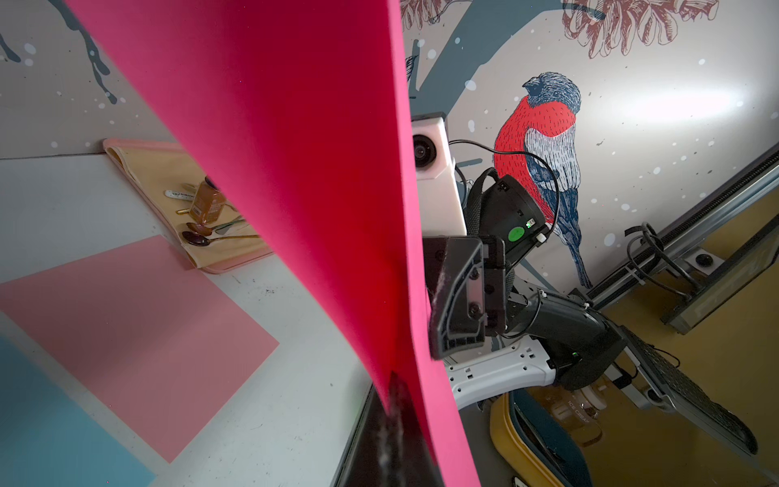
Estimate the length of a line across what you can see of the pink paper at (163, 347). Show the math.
Actual size ≈ 29.5 cm
Edge pixels: (70, 263), (224, 403)
Size in the image = √((224 − 70)² + (403 − 263)²) = 208 px
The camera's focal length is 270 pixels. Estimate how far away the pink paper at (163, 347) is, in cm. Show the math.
Depth = focal length × actual size / size in the image = 270 × 29.5 / 208 = 38.3 cm
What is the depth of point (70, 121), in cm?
51.8
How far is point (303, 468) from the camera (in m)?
0.400
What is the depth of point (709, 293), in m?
0.432
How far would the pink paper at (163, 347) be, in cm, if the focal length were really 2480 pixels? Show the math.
Depth = focal length × actual size / size in the image = 2480 × 29.5 / 208 = 351.7 cm
